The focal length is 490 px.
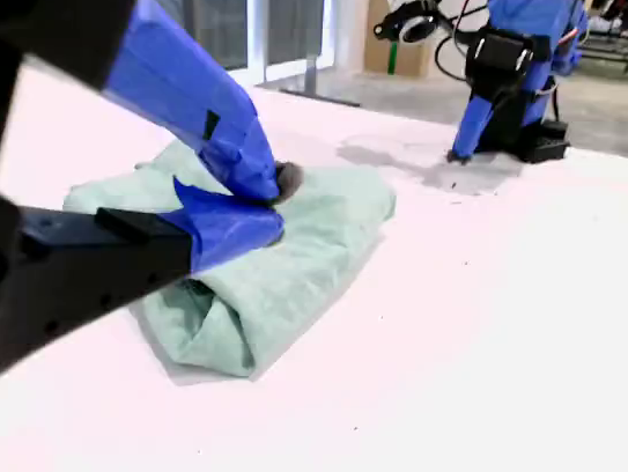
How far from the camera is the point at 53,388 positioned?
0.616ft

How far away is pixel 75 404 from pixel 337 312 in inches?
4.50

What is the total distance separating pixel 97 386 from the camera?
189 mm

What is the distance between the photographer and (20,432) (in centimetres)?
17.0

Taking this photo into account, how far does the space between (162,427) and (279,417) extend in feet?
0.129

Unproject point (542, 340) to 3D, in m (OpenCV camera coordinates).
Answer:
(0.109, 0.055, 0.238)

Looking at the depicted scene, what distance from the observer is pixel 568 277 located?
0.975 ft

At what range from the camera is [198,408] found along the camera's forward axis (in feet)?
0.600

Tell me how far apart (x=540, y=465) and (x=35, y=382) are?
0.591 feet

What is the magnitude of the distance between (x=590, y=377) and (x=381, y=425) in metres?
0.101

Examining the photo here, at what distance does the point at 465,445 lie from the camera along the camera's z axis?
0.582 ft

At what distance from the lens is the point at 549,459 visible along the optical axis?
0.575 feet

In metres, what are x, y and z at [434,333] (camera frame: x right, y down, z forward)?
(0.057, 0.051, 0.234)

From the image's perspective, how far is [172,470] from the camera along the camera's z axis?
160 mm

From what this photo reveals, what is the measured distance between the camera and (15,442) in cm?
16.6

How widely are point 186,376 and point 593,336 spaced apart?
19.2 centimetres

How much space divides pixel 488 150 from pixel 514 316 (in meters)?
0.335

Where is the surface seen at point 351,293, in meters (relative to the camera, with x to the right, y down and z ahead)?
(0.019, 0.033, 0.259)
